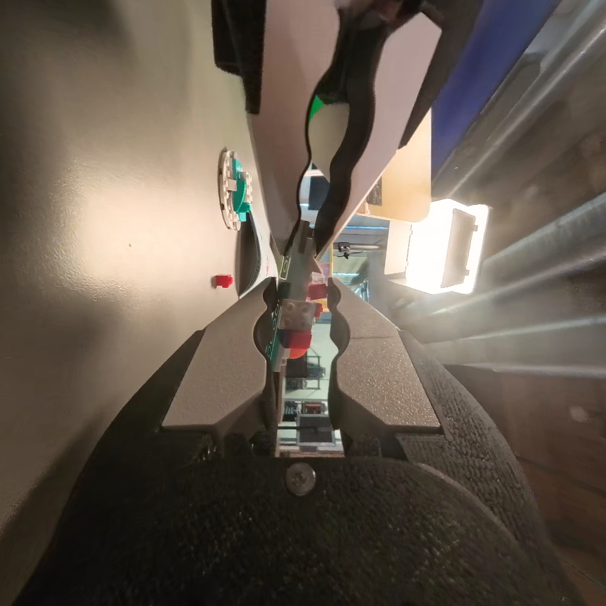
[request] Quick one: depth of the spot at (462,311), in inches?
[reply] 129.4
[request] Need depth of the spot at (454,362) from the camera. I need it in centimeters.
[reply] 324.0
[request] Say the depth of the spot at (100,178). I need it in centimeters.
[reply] 7.9
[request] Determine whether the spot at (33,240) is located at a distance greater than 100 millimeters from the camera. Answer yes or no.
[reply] No
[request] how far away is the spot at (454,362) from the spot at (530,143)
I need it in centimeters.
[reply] 247.9
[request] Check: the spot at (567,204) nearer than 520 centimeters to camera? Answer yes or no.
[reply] Yes
